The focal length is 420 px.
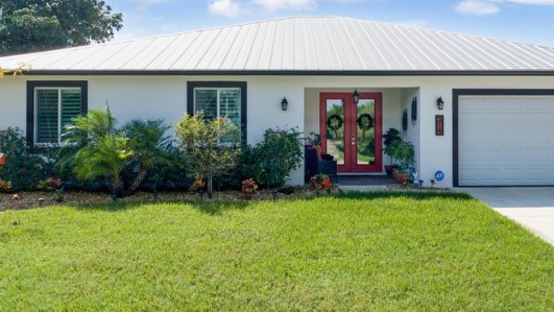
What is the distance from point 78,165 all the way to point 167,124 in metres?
2.21

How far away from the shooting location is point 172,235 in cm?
641

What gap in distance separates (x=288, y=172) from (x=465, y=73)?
473 cm

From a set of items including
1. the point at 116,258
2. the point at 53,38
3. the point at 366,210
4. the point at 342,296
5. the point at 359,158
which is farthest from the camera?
the point at 53,38

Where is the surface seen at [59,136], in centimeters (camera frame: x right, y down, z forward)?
(-509, -50, 1047)

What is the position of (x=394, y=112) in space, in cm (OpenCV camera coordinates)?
(357, -133, 1245)

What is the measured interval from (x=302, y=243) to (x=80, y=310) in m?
2.72

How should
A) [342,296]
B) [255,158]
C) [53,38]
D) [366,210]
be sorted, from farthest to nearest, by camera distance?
[53,38] > [255,158] > [366,210] > [342,296]

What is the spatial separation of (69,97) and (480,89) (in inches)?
396

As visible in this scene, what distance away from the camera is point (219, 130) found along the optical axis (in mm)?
9016

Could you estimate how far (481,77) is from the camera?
9.91 m

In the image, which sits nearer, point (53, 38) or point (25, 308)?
point (25, 308)

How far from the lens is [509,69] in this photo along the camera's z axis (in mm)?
9346

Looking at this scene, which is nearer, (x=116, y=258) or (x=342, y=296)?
(x=342, y=296)

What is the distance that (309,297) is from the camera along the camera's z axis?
166 inches

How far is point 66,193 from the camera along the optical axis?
9.97m

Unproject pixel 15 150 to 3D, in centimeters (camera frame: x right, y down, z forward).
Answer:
(-584, -16, 1007)

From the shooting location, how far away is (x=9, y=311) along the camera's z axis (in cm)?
420

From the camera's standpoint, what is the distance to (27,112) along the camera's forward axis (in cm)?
1052

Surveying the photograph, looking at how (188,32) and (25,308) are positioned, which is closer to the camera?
(25,308)

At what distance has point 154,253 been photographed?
563cm

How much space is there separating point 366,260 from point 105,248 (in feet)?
11.1

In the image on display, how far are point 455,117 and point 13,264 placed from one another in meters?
9.10
